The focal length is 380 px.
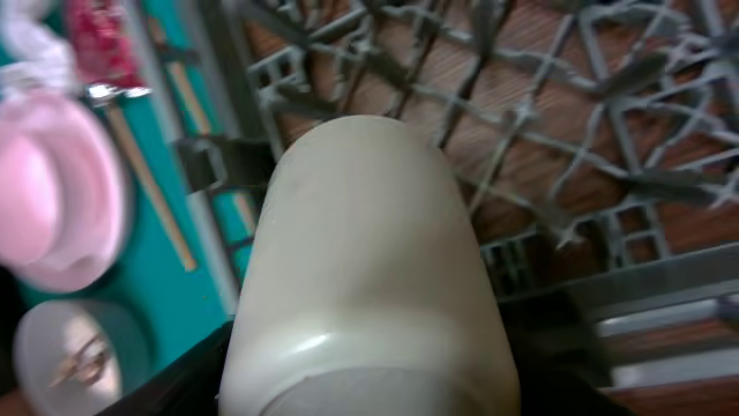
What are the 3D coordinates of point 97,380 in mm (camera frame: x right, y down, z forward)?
(-257, 167, 355)

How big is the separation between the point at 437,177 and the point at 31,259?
0.386 metres

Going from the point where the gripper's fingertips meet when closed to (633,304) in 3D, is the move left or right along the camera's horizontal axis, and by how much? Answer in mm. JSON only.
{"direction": "right", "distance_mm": 129}

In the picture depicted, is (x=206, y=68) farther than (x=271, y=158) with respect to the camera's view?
No

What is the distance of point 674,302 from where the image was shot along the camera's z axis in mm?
170

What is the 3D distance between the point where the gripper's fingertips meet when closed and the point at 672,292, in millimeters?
165

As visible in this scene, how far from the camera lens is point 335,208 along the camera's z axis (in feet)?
0.280

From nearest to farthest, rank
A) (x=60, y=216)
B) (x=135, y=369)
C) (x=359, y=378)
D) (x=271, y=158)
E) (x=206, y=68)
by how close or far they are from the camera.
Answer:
1. (x=359, y=378)
2. (x=206, y=68)
3. (x=271, y=158)
4. (x=60, y=216)
5. (x=135, y=369)

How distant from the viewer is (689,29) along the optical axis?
188mm

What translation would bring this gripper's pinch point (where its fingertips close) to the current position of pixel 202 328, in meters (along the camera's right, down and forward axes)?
(-0.145, 0.073, 0.235)

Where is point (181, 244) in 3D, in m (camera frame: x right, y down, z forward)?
(-0.158, 0.033, 0.319)

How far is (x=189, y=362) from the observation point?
2.77 inches

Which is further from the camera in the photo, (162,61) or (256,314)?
(162,61)

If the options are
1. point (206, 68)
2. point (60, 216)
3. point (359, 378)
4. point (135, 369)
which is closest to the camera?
point (359, 378)

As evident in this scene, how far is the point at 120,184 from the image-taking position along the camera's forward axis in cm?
31.5

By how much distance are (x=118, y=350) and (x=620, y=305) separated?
0.367 meters

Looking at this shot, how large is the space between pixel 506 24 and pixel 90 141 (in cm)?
33.9

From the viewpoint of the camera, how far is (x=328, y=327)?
6.1 cm

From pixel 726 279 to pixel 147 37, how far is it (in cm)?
30.3

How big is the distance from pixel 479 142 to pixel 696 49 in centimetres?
11.5

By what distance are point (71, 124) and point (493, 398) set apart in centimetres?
39.6

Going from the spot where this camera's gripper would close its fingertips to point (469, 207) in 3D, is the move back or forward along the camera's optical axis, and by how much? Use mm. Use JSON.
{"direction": "forward", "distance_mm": 150}

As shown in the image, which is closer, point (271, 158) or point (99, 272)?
point (271, 158)

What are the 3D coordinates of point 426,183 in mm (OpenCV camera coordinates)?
(16, -6, 97)

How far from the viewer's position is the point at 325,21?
26.0 cm

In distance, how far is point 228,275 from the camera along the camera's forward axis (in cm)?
19.3

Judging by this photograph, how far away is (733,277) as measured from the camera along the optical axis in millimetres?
168
